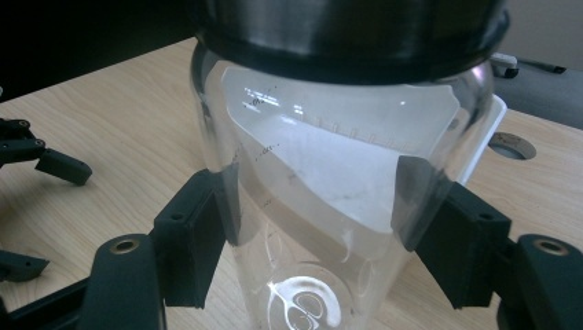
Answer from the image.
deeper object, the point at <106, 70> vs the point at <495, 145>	point at <106, 70>
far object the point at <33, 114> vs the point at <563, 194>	point at <33, 114>
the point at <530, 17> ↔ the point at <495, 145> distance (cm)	126.8
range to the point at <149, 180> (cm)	29.2
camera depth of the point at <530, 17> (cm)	119.6
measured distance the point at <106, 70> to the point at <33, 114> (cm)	13.0
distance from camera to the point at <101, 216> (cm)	26.0
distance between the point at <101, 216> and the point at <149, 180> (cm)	5.1
